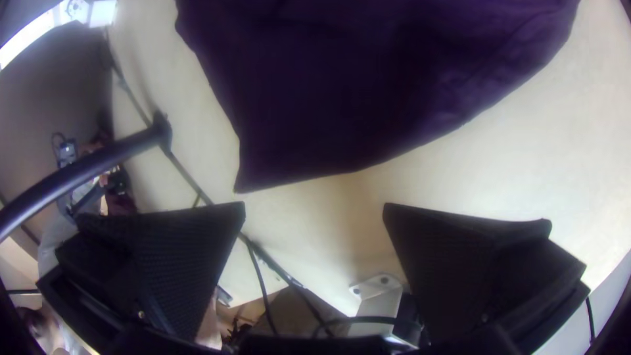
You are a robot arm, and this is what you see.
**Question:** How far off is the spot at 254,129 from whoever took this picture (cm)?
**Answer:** 17.1 centimetres

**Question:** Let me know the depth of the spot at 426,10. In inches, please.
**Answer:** 3.8 inches

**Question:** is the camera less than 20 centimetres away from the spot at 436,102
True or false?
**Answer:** true

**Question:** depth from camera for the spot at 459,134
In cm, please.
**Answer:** 11.6 centimetres

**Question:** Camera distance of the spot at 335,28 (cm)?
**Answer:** 12.1 centimetres

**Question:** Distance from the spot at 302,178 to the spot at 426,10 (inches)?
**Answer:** 5.7 inches

